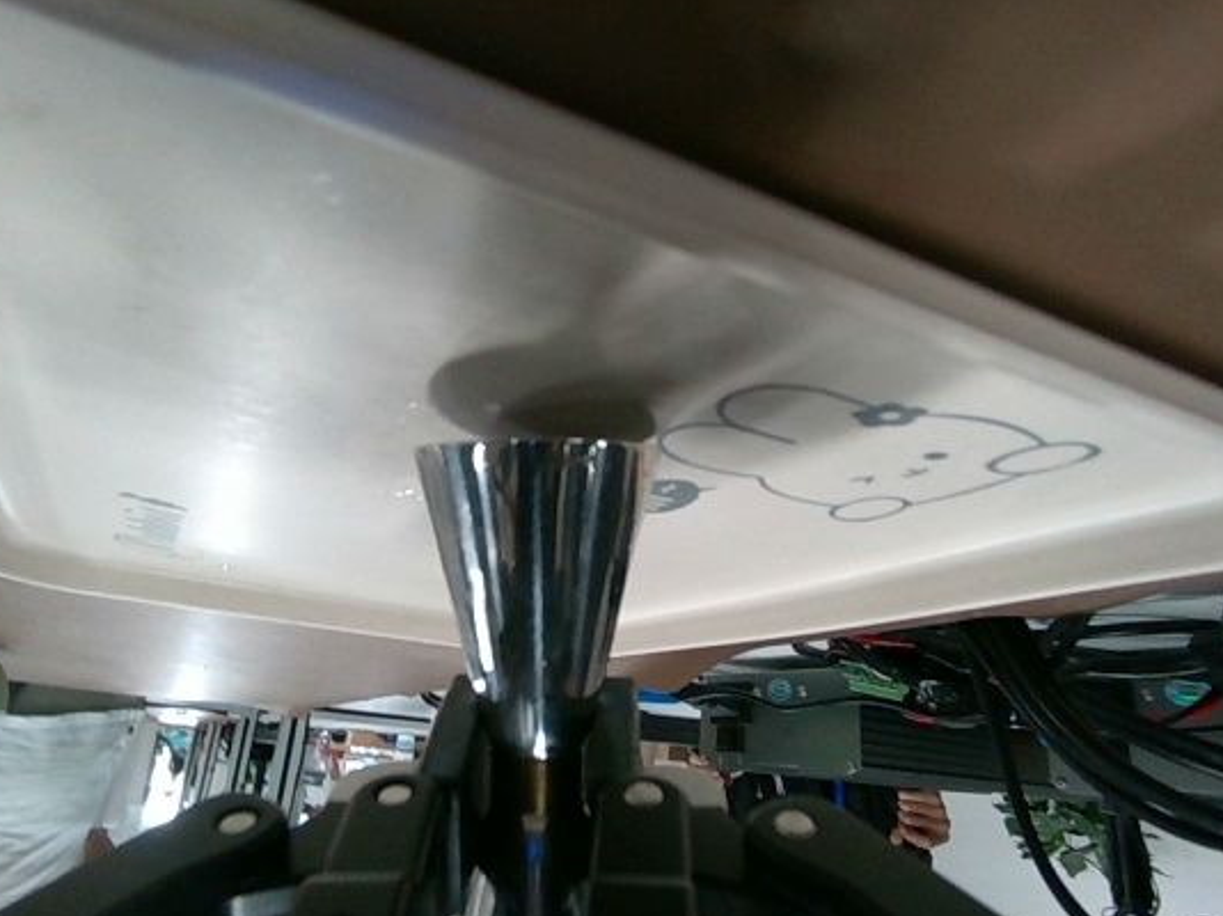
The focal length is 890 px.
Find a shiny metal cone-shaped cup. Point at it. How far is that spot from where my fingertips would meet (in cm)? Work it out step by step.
Where the fingertips would meet: pixel (540, 762), depth ≈ 16.4 cm
Shiny metal cone-shaped cup: pixel (534, 518), depth ≈ 12.7 cm
Ahead = object depth - fingertip depth = 12.7 - 16.4 = -3.7 cm
Right of the fingertips ≈ 0.2 cm
Down from the fingertips ≈ -4.9 cm
Total distance = √(ahead² + right² + down²) = √((-3.7)² + 0.2² + (-4.9)²) = 6.1 cm
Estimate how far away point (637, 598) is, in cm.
29.9
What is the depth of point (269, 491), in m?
0.211
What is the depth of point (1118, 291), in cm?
10.5
